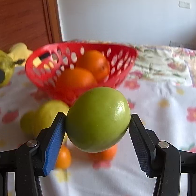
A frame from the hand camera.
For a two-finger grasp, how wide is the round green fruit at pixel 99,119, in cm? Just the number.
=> 4.4
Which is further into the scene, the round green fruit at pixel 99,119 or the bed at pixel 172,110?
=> bed
